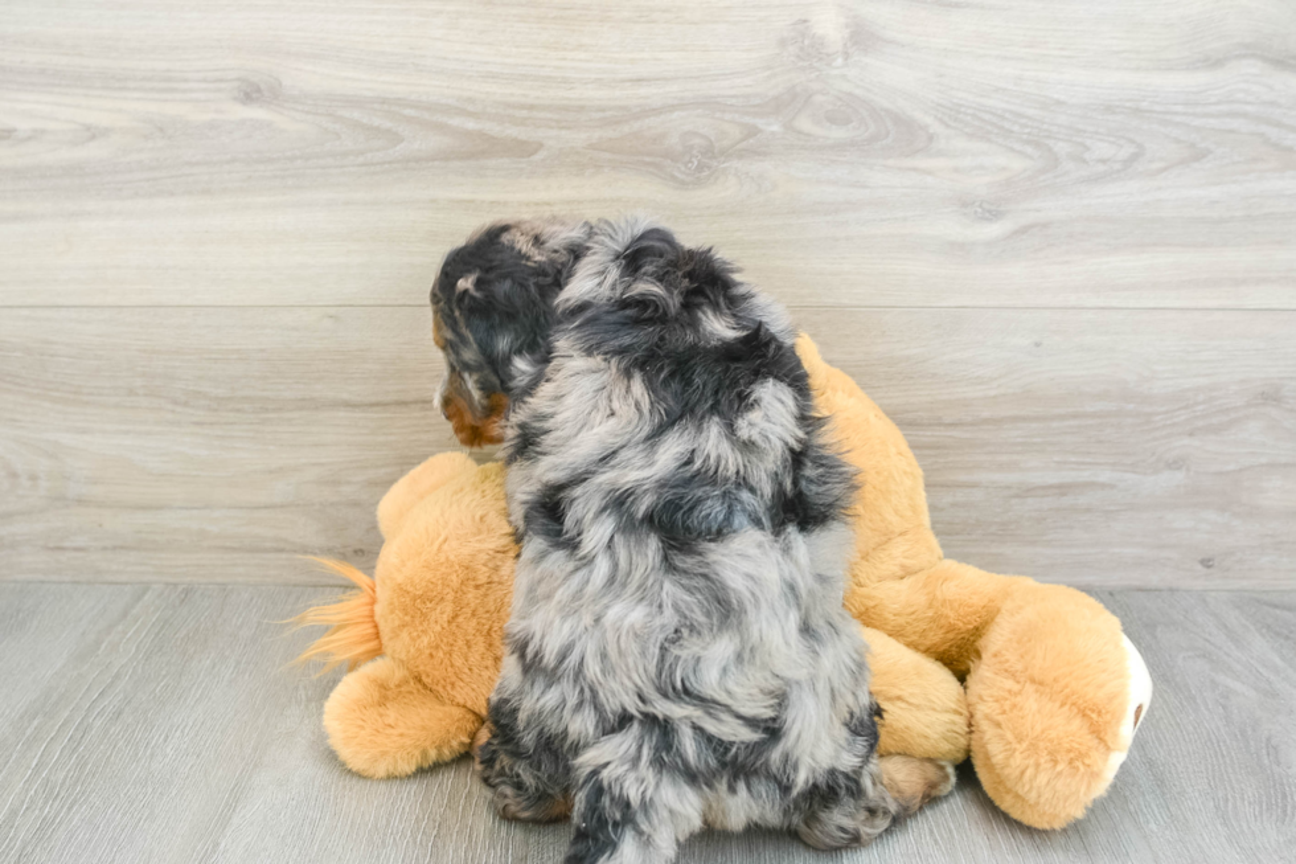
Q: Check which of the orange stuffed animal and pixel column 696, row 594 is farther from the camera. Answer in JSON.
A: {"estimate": "orange stuffed animal"}
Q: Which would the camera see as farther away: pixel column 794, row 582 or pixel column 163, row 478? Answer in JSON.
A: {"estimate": "pixel column 163, row 478"}
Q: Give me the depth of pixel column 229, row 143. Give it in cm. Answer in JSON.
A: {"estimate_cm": 63.2}
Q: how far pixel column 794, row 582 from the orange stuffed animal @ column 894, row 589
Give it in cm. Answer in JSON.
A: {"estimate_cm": 12.3}
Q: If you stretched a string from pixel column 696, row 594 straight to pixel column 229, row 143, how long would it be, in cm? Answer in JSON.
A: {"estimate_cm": 37.0}
